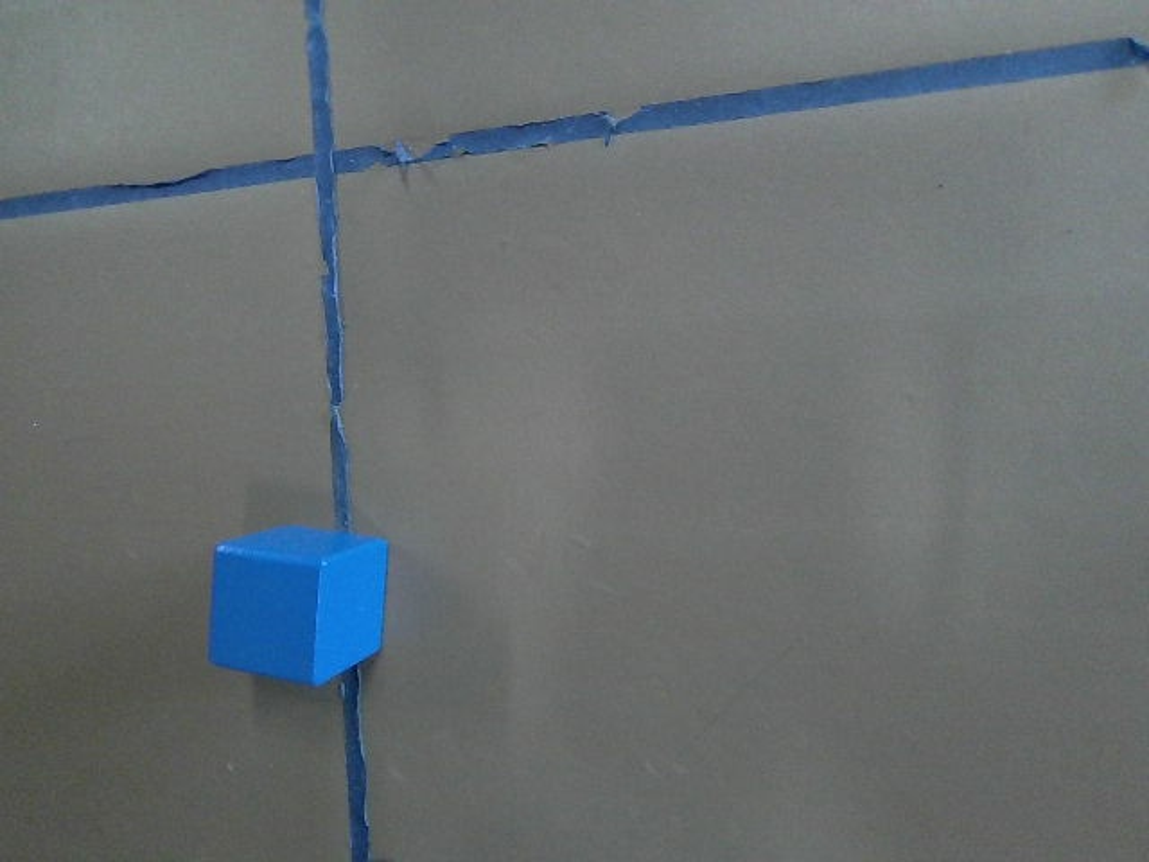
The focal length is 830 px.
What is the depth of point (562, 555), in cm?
33.7
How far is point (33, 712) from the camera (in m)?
0.41
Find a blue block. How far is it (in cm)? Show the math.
Location: (297, 591)
Edges: (211, 600), (383, 610)
Apparent size = √((383 − 211)² + (610 − 600)²) = 172 px
Real size ≈ 6.8 cm
Distance from the camera = focal length × real size ÷ apparent size = 830 × 6.8 ÷ 172 = 32.8 cm
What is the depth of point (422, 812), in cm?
35.9
